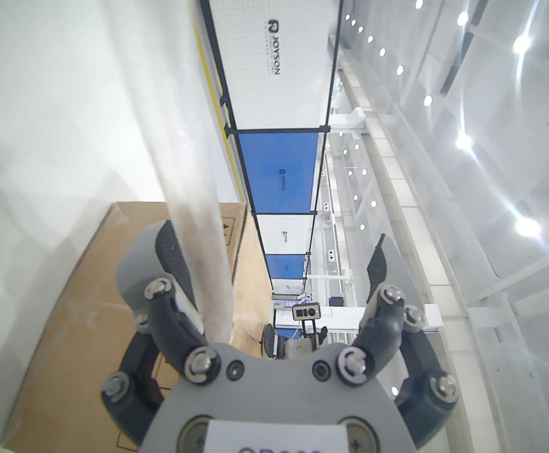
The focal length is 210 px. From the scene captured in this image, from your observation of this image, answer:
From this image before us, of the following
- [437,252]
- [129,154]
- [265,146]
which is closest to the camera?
[129,154]

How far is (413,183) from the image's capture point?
521.0 centimetres

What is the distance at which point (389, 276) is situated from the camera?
0.302ft

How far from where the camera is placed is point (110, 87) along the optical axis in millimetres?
220

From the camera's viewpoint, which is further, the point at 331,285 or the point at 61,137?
the point at 331,285

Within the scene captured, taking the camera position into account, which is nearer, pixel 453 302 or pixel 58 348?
pixel 58 348

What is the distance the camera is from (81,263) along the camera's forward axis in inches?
7.62

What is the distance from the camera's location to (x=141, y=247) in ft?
0.283

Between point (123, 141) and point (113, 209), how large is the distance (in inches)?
3.42

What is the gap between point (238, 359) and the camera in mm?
62

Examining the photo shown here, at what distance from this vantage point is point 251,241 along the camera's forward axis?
254mm

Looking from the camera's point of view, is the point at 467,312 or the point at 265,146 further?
the point at 467,312

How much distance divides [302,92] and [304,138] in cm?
47.5

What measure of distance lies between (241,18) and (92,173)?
2105 mm

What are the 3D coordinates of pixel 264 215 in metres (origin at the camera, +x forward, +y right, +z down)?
(3.439, -0.243, -0.187)

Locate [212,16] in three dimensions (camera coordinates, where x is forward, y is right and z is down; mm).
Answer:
(1542, -543, -1694)

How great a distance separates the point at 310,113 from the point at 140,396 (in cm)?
243.0

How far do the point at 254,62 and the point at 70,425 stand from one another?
2326mm

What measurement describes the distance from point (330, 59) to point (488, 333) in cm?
509.8

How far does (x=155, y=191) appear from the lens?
1.009ft

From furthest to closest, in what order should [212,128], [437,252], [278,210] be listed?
1. [437,252]
2. [278,210]
3. [212,128]

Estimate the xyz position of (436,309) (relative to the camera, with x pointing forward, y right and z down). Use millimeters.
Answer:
(3963, 3133, 1655)

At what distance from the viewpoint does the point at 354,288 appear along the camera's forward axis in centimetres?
616.2
